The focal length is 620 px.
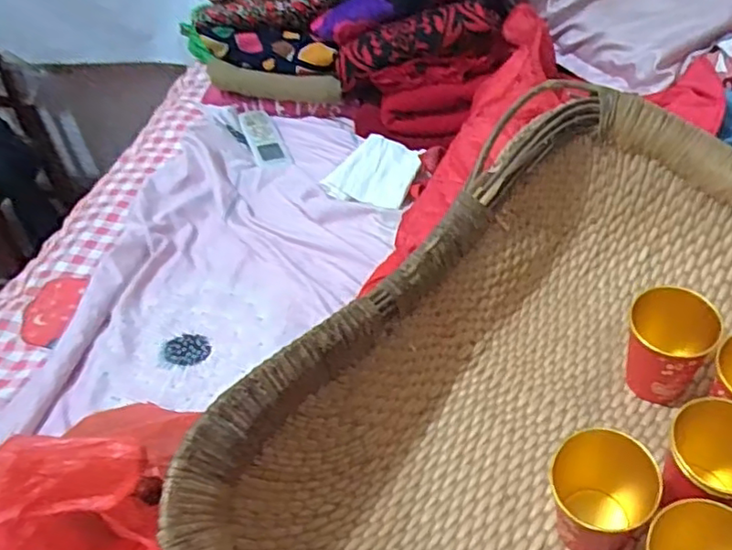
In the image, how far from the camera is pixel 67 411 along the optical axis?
26.85 inches

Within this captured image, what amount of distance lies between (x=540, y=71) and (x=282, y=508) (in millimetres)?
730

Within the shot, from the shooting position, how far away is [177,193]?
0.949 meters

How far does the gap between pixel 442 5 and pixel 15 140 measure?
102.9cm

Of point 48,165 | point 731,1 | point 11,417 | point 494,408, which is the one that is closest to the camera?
point 494,408

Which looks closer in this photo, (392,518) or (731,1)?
(392,518)

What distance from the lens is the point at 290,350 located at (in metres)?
0.423

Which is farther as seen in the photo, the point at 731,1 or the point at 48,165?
the point at 48,165

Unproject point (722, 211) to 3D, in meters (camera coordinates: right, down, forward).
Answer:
(0.347, -0.063, 0.553)

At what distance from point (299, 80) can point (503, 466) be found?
2.695 ft

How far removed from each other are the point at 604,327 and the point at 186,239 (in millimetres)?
577

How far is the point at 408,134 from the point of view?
40.51 inches

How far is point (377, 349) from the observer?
480mm

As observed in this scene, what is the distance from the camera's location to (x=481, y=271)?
538 mm

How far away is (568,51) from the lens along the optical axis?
41.70 inches

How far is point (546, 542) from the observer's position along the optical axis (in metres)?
0.433

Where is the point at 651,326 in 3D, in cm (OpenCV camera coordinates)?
(23.1, 4.1, 46.5)

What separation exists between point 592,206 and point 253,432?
0.386 metres

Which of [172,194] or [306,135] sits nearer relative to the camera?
[172,194]

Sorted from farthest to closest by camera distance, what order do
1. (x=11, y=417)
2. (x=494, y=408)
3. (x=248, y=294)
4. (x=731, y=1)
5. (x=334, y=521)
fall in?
(x=731, y=1) → (x=248, y=294) → (x=11, y=417) → (x=494, y=408) → (x=334, y=521)

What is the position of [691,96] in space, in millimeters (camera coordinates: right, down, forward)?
(469, -258, 835)

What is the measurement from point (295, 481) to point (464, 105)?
0.727 metres

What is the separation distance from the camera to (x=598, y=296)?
576 millimetres
